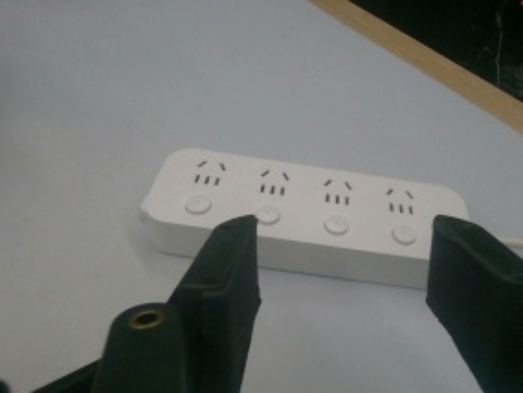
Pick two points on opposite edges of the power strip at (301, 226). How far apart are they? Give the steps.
Physical size: about 7.0 cm
Opposite edges: (295, 270), (311, 168)
Size in the image = sqrt((311 - 295)^2 + (270 - 168)^2) = 103 px
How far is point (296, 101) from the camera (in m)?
0.382
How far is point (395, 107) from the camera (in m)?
0.395
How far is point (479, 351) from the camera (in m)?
0.079
